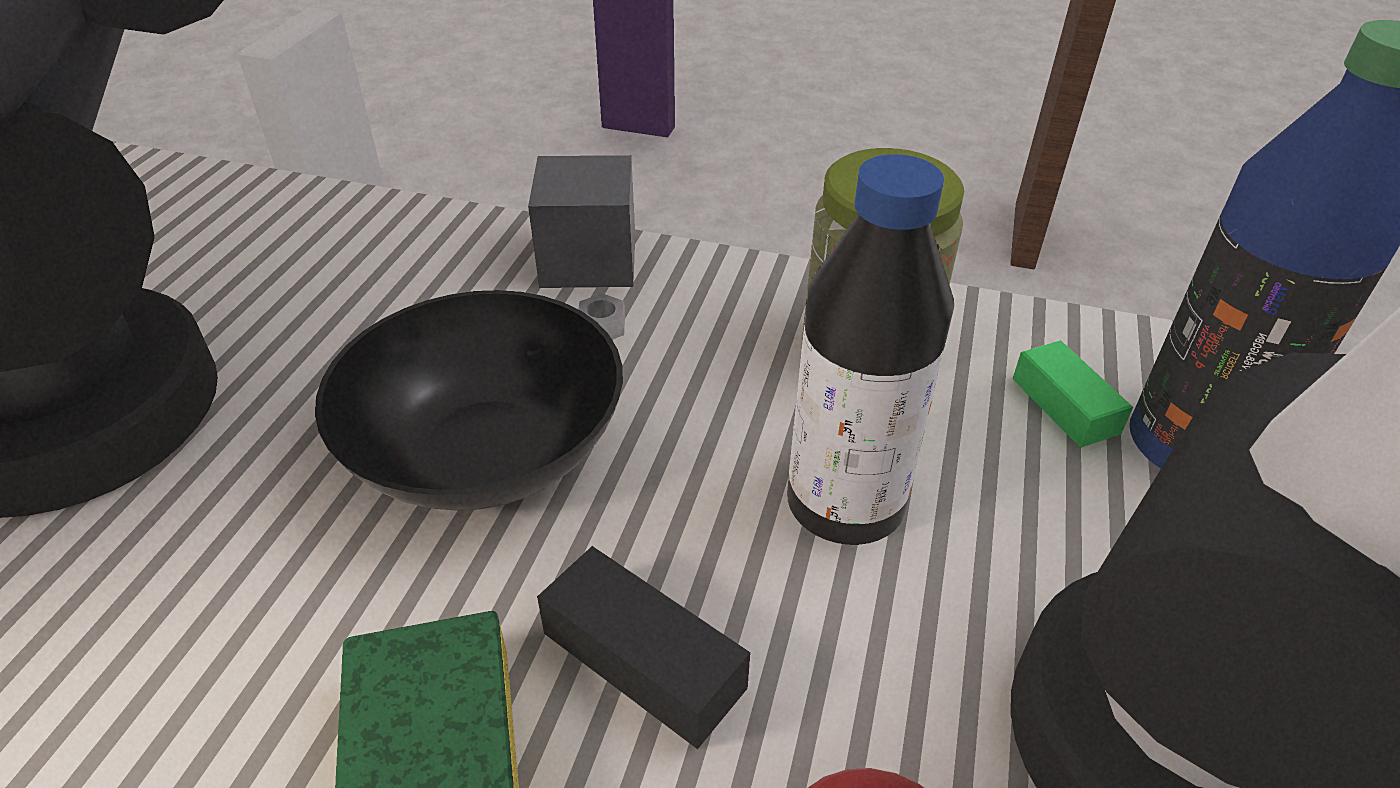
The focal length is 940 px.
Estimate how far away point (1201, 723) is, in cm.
27.7
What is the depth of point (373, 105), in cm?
244.9
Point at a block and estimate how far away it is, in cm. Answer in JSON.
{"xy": [645, 645], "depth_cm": 36.3}
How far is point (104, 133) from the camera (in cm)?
233.0
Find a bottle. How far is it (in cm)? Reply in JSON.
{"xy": [1289, 245], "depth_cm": 37.3}
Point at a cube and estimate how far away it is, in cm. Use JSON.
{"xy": [583, 221], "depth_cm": 54.3}
